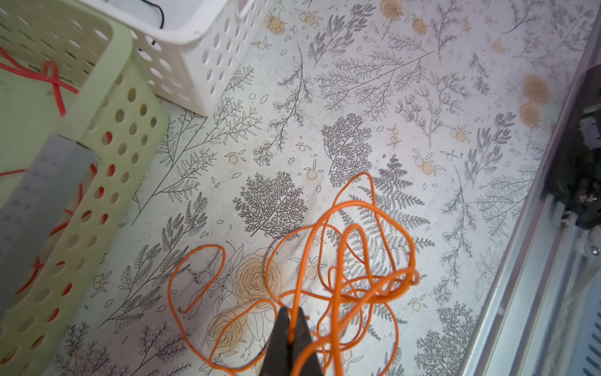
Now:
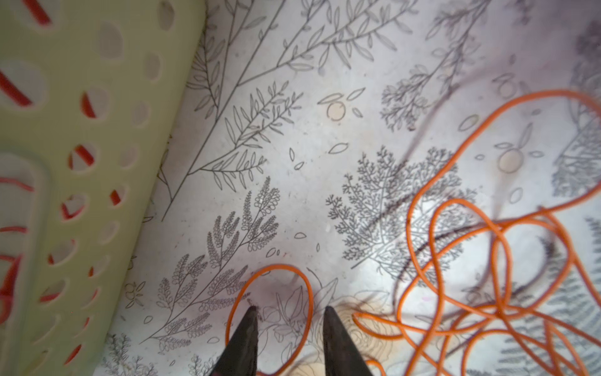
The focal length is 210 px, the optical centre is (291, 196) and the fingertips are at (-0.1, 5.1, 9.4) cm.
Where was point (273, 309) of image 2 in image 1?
[205, 273]
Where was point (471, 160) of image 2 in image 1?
[296, 175]
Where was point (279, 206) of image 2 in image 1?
[207, 207]
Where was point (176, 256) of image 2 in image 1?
[139, 248]
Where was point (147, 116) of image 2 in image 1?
[137, 161]
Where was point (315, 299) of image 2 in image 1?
[232, 260]
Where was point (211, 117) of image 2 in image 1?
[168, 165]
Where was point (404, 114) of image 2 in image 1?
[264, 159]
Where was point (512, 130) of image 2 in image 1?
[309, 162]
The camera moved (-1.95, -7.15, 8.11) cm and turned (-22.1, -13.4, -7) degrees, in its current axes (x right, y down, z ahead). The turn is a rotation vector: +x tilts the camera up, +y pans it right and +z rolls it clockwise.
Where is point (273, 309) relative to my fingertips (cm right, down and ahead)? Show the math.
Match in image 1: (205, 273)
Lens distortion: small
With the camera's turn undone = (205, 273) rotated by (22.1, 13.4, 7) degrees = (259, 180)
Shift in y = 180 - 309 = -129 px
Pixels from centre = 180 - 196 = -16 px
Depth = (focal length * move down - pixels from centre * move ahead) / shift = (210 * (-7.15) - (-16) * 8.11) / (-129) = (-1501.5 - (-129.76)) / (-129) = -1371.74 / (-129) = 10.6 cm
Right of the camera: about -0.9 cm
Down from the camera: about 5.3 cm
Offset = (right, down, depth) - fingertips = (-0.9, 5.3, 10.6) - (-0.1, 5.1, 9.4) = (-0.8, 0.2, 1.2) cm
Between the fingers? maybe
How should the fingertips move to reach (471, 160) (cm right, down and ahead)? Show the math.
Match in image 1: (296, 175)
Lens distortion: small
With the camera's turn undone = (296, 175) rotated by (22.1, 13.4, 7) degrees = (359, 87)
Shift in x = 359 - 471 = -112 px
Pixels from centre = 359 - 291 = 68 px
Depth = (focal length * move right - pixels from centre * move ahead) / shift = (210 * (-1.95) - 68 * 8.11) / (-112) = (-409.5 - 551.48) / (-112) = -960.98 / (-112) = 8.6 cm
Right of the camera = (x - centre x) * depth / focal length = (471 - 291) * 8.6 / 210 = 7.4 cm
Down from the camera = (y - centre y) * depth / focal length = (160 - 196) * 8.6 / 210 = -1.5 cm
Offset = (right, down, depth) - fingertips = (7.4, -1.5, 8.6) - (-0.1, 5.1, 9.4) = (7.5, -6.6, -0.8) cm
Between the fingers? no
